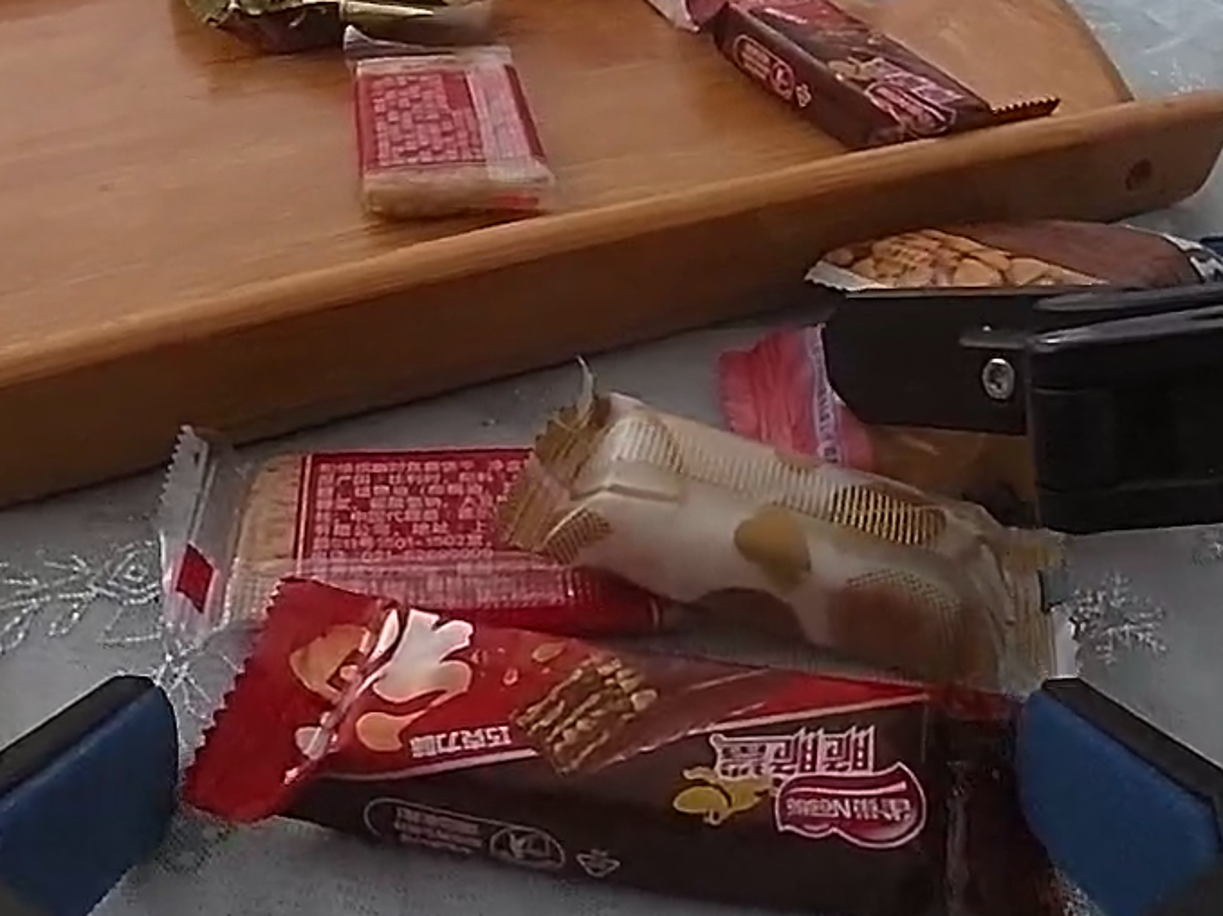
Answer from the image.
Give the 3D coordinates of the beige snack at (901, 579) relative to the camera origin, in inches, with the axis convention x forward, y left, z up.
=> (6.5, -1.4, -1.0)
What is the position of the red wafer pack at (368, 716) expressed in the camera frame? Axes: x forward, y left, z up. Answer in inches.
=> (5.6, 1.0, -1.5)
